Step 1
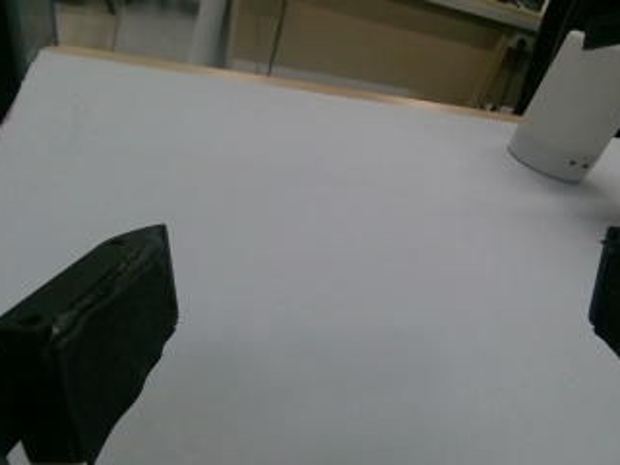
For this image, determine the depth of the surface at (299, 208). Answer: roughly 247 mm
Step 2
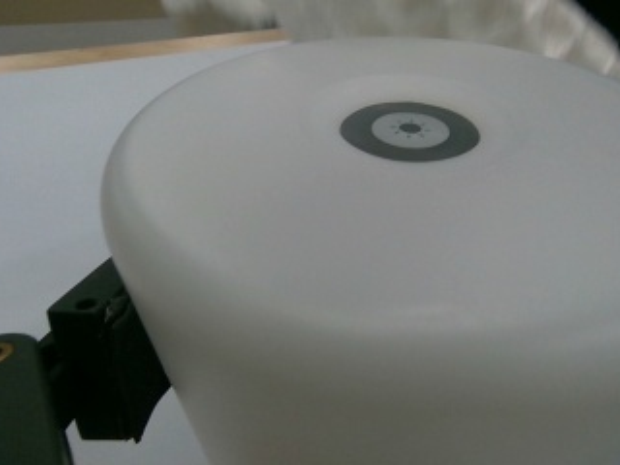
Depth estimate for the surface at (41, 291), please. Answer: roughly 183 mm
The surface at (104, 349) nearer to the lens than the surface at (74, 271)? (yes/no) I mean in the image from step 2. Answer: yes
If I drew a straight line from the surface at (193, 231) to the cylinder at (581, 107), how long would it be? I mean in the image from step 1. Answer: roughly 349 mm
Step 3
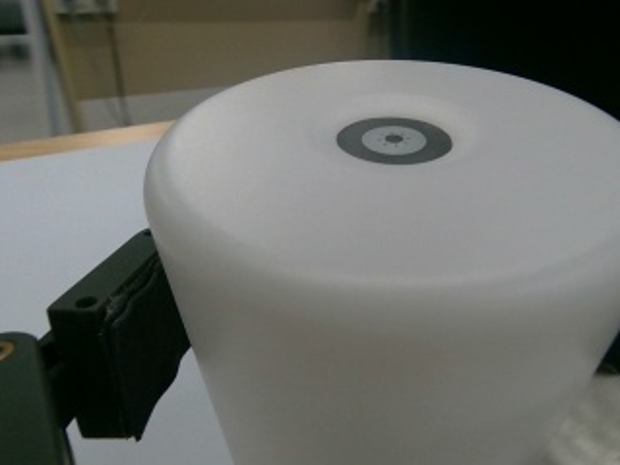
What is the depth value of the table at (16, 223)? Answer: roughly 275 mm
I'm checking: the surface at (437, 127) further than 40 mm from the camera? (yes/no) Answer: yes
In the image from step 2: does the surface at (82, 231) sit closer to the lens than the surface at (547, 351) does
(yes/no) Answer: no
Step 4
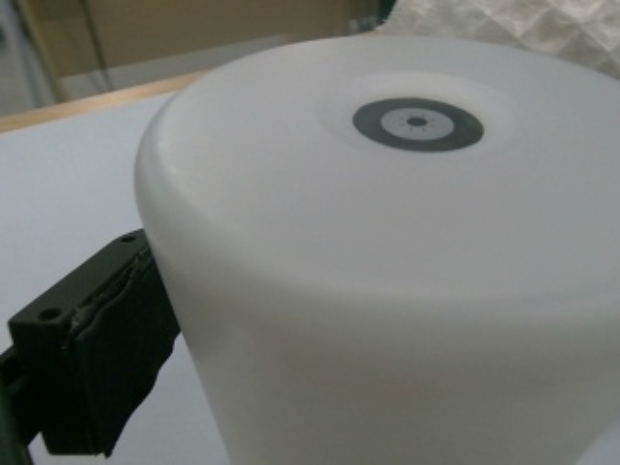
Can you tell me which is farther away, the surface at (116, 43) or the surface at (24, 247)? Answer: the surface at (116, 43)
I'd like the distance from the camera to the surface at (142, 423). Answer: roughly 152 mm
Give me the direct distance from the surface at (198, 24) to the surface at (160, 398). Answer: roughly 1599 mm
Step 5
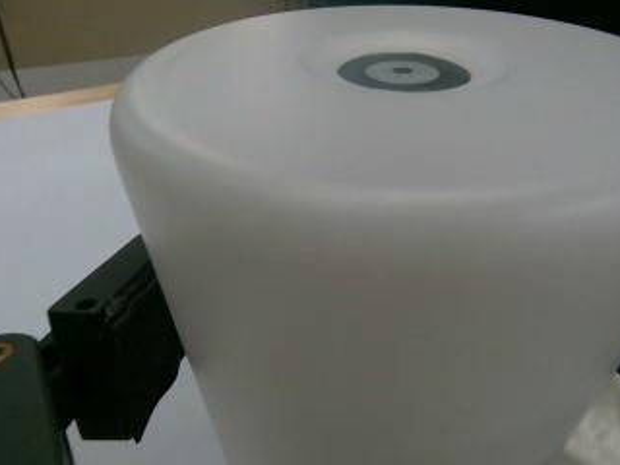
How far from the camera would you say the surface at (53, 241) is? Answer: roughly 231 mm
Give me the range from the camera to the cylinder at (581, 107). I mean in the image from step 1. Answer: roughly 353 mm
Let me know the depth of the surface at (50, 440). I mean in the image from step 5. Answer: roughly 52 mm
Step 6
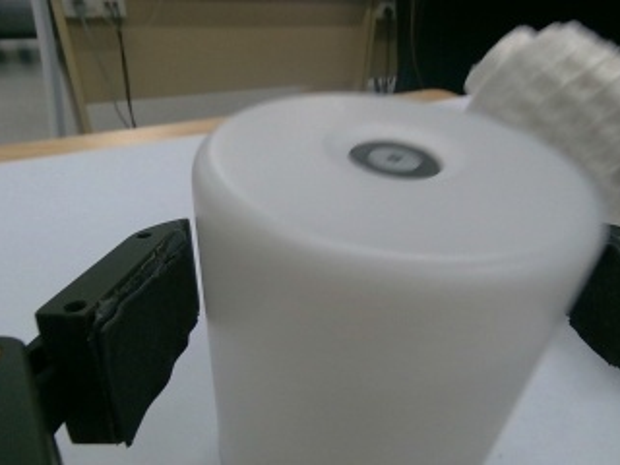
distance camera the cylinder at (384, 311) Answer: roughly 52 mm
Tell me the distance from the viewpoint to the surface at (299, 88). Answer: roughly 1764 mm
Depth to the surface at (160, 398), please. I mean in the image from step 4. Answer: roughly 159 mm
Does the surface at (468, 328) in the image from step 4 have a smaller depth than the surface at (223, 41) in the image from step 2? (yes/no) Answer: yes
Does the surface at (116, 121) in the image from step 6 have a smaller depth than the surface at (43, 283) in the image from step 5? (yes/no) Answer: no
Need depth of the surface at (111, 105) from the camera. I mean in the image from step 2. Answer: roughly 313 mm
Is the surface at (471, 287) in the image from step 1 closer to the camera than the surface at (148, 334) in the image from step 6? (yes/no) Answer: no
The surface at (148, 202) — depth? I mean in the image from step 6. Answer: roughly 292 mm
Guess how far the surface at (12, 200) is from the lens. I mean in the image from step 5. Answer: roughly 257 mm
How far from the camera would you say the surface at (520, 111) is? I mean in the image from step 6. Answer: roughly 195 mm
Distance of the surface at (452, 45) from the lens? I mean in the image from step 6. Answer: roughly 1281 mm
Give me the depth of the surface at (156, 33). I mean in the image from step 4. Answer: roughly 1450 mm
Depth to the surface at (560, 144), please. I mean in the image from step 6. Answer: roughly 190 mm
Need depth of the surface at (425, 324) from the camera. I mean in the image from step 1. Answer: roughly 195 mm
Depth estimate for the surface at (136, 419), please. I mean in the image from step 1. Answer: roughly 133 mm
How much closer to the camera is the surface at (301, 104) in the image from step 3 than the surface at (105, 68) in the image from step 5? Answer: 1413 mm
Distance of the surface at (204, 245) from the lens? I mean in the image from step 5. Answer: roughly 49 mm
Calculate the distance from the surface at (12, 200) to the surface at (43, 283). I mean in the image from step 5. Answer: roughly 82 mm
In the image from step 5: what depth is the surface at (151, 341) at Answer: roughly 77 mm
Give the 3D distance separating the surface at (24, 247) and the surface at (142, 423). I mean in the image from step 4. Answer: roughly 131 mm
